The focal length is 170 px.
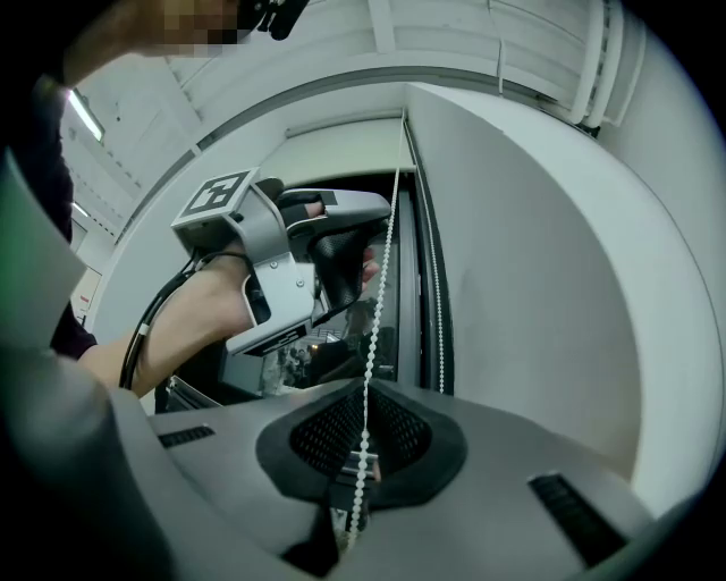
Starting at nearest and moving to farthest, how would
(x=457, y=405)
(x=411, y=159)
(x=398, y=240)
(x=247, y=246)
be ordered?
(x=457, y=405) → (x=247, y=246) → (x=398, y=240) → (x=411, y=159)

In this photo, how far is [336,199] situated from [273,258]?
0.076m

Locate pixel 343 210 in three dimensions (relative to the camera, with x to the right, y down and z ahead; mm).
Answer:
(-19, -71, 140)

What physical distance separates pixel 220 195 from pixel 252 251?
0.206 ft

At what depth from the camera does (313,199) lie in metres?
0.137

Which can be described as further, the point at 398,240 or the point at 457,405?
the point at 398,240

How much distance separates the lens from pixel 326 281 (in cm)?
15.3

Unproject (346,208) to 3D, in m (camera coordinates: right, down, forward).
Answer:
(-0.016, -0.074, 0.142)

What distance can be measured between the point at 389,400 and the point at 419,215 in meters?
0.393

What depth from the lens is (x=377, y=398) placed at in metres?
0.087

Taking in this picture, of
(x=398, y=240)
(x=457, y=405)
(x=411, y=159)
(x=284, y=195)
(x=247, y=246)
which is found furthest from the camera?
(x=411, y=159)

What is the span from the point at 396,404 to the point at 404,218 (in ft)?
1.285

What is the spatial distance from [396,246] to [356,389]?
31.9 centimetres

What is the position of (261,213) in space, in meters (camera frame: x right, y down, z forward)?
(-0.073, -0.055, 0.104)

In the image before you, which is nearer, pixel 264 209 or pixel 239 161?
pixel 264 209

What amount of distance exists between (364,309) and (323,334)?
88 mm

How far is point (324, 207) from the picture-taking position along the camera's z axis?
13.4 centimetres

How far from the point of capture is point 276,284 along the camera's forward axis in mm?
111

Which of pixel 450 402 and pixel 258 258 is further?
pixel 258 258

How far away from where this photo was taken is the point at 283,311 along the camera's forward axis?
0.110 m

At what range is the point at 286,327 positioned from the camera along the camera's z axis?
109 millimetres

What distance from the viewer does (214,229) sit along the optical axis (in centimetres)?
10.4

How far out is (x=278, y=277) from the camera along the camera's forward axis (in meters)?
0.112
